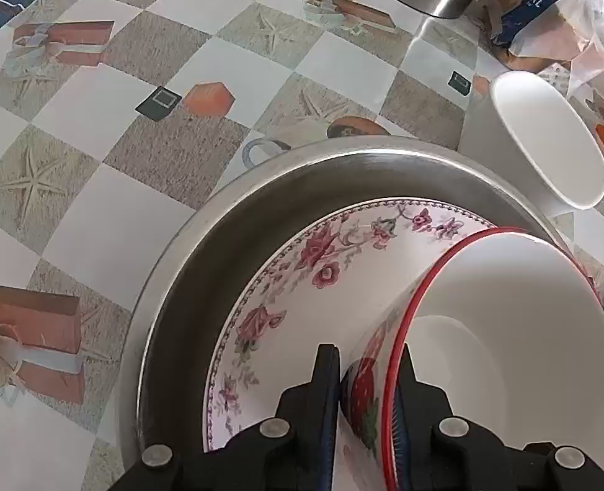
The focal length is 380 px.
Tell me which of the spot at pixel (425, 180) and the spot at pixel (443, 85) sits nearer to the lens. -> The spot at pixel (425, 180).
Does the spot at pixel (108, 76) appear closer to the camera than the spot at pixel (139, 247) in this picture? -> No.
Let me know the depth of the spot at pixel (158, 202). I need it in inches. -> ~7.5 in.
